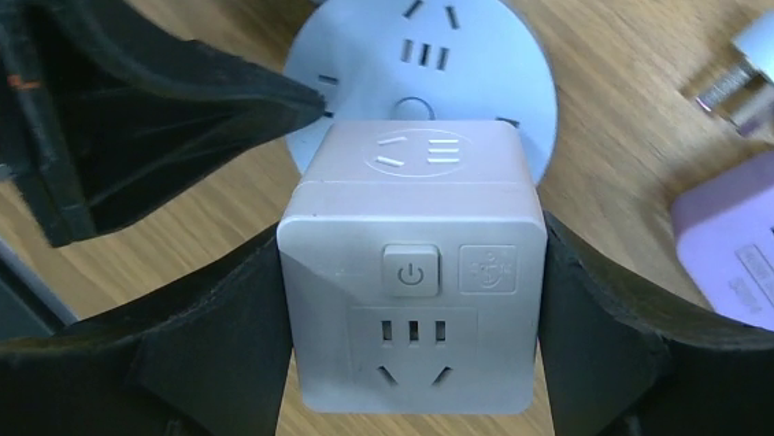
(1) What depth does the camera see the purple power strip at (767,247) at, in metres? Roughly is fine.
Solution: Maybe 0.17 m.
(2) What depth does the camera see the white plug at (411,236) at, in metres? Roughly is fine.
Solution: Maybe 0.12 m.
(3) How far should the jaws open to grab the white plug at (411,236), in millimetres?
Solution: 57 mm wide.
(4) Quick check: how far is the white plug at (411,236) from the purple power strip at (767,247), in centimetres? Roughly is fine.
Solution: approx 13 cm
